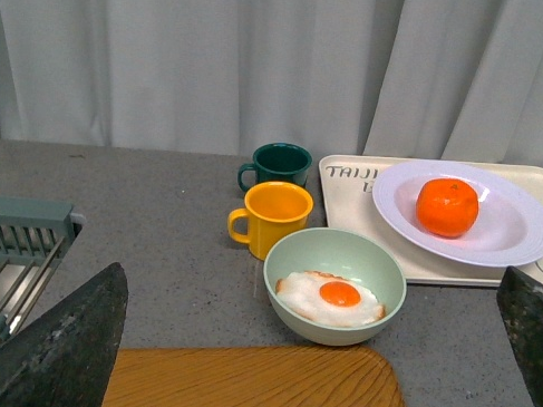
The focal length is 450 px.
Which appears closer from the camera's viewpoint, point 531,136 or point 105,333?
point 105,333

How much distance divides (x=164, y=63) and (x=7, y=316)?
0.391m

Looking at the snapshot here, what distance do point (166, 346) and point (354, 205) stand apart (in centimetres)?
33.0

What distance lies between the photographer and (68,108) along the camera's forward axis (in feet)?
2.281

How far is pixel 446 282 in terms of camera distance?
50.7 centimetres

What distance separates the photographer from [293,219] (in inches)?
18.96

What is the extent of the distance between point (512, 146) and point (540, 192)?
0.083m

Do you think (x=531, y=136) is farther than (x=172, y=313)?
Yes

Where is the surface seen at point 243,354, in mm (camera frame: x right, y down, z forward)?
(-25, 135, 401)

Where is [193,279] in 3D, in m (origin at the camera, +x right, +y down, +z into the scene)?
(-0.086, 0.083, 0.490)

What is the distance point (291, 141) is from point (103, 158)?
11.93 inches

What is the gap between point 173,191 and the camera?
63.8 centimetres

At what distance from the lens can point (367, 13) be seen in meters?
0.595

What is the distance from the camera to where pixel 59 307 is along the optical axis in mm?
81

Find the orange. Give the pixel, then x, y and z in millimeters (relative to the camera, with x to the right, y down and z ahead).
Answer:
(447, 206), at (214, 4, 540)

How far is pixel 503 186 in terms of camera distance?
651mm

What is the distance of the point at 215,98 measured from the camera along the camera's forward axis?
0.675m

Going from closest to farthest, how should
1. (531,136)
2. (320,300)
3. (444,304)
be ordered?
(320,300) → (444,304) → (531,136)

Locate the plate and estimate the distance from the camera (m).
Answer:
[508, 238], 0.580 m
